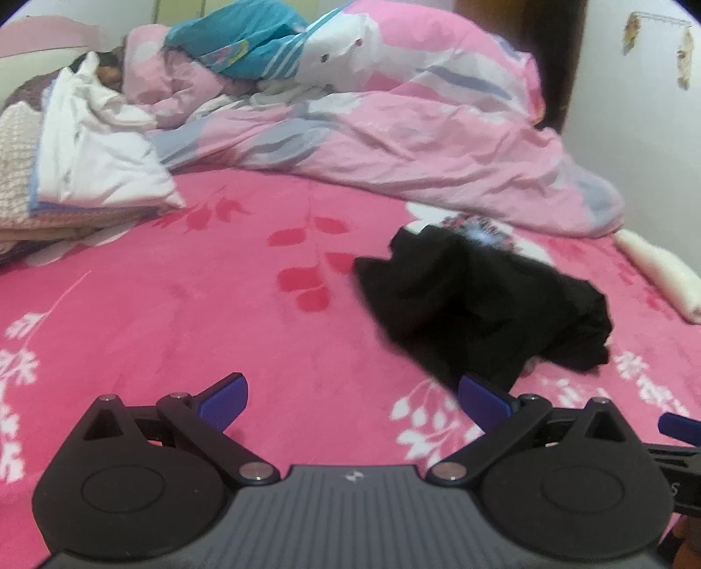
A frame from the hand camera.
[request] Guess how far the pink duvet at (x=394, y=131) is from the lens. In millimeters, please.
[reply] 585
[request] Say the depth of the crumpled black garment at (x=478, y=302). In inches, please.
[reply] 8.3
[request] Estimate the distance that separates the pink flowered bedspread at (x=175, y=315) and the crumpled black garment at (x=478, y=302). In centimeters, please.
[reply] 23.4
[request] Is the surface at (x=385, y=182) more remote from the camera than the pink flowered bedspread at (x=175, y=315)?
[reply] Yes.
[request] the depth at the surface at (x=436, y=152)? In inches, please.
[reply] 22.9
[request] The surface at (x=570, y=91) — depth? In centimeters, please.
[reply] 146.8
